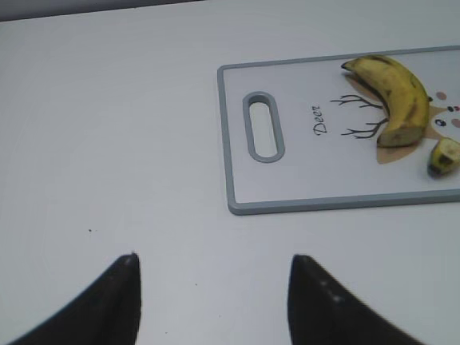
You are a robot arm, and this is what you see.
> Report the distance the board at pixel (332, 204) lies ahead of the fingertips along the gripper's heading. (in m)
0.247 metres
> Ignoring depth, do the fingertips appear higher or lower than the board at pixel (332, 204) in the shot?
Lower
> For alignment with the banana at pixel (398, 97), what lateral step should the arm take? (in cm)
Right: 19.8 centimetres
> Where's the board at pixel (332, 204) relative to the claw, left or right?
Right
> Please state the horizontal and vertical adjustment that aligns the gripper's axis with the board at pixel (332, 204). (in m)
Right: 0.118 metres, down: 0.082 metres
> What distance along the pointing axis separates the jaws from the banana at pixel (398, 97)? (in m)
0.321 metres
